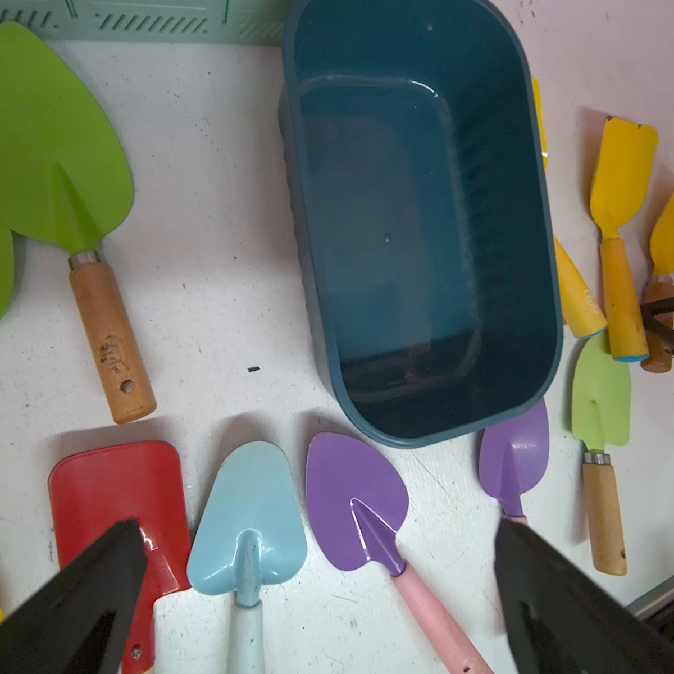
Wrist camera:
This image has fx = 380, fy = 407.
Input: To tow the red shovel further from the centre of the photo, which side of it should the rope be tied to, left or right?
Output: left
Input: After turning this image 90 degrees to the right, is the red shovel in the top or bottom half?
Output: top
